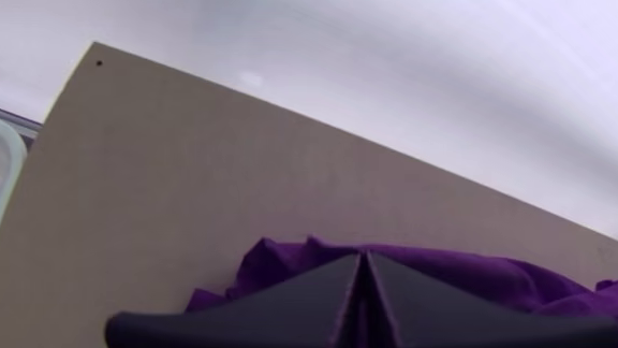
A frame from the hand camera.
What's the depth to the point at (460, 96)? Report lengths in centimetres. 45.3 centimetres
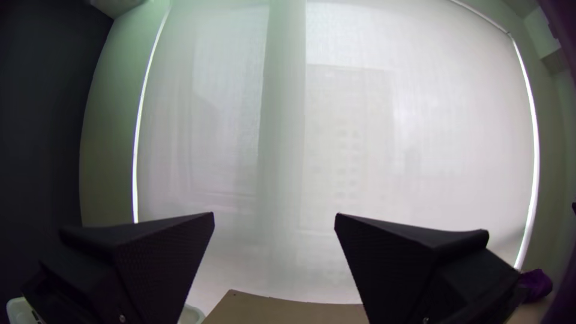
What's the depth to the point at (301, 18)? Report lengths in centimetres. 58.2 centimetres
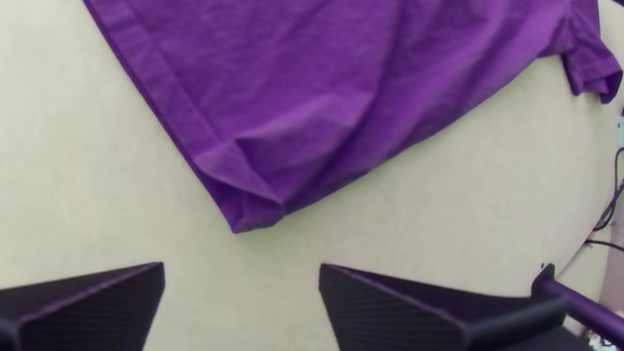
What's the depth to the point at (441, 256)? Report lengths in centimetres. 25.9 centimetres
